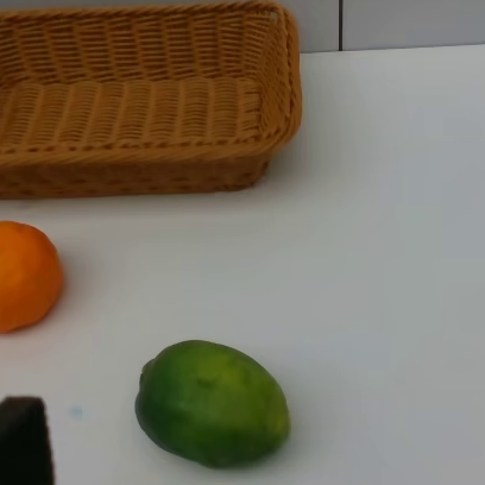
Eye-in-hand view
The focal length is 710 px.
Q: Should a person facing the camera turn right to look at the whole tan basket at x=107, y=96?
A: Yes
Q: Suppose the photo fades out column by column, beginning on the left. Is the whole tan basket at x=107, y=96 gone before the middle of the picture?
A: Yes
